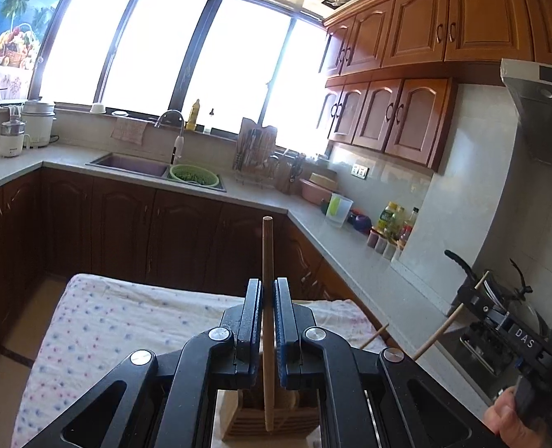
[request] Pixel (380, 141) farther than pixel (294, 388) by, in metres?
[reply] 1.077
[request] How far into the scene is pixel (388, 254), counting from the camera, in metres?
[reply] 1.106
[request] Depth reading at pixel (118, 173), in metres?
[reply] 1.071
[request] Is pixel (459, 262) farther from the camera than pixel (103, 197), or is it the other way around?
[reply] pixel (103, 197)
[request] Can you tell how far pixel (314, 283) is from the camera, in metres?
[reply] 1.019
